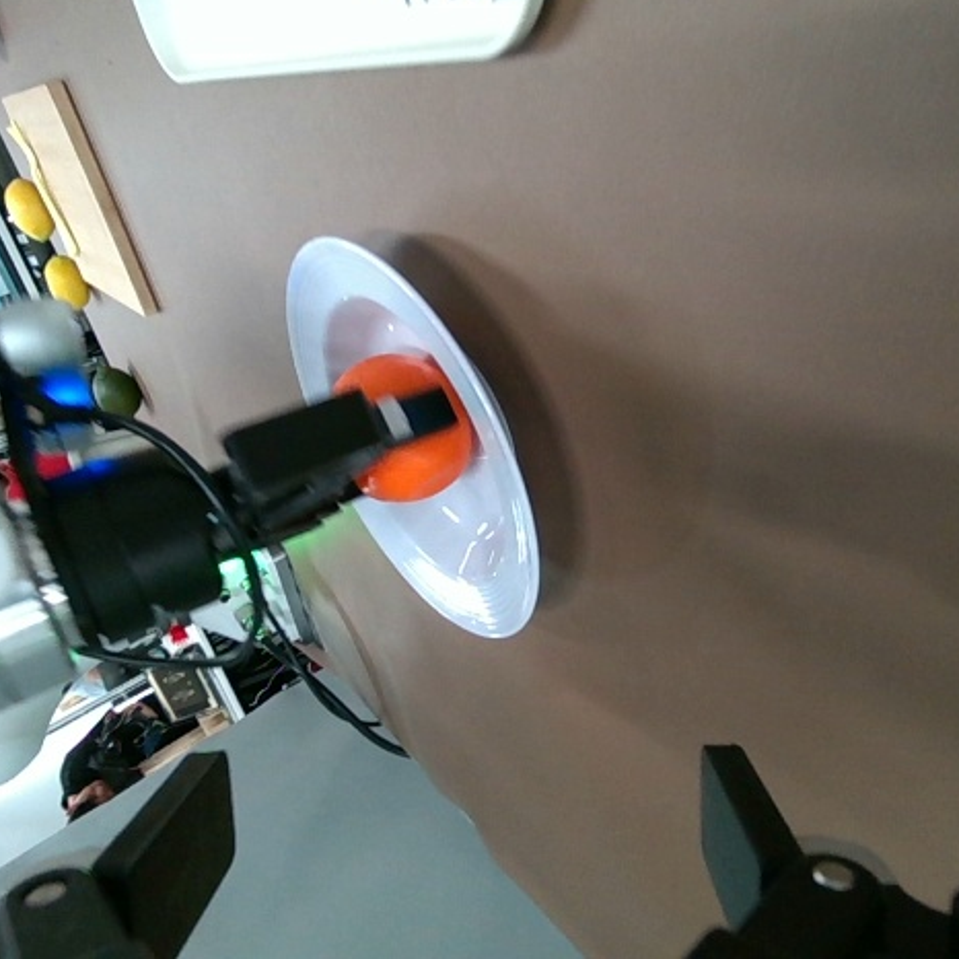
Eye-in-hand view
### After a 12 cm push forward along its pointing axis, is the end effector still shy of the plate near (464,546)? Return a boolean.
true

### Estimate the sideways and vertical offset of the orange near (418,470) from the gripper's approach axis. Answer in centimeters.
It's 3.5 cm left and 3.5 cm up.

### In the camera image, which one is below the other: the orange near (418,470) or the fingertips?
In the camera image, the fingertips are below the orange near (418,470).

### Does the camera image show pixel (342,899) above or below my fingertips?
Pixel (342,899) appears below the fingertips in the camera image.

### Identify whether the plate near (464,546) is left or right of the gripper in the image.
Left!

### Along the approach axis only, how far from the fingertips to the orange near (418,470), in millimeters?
Approx. 212 mm.

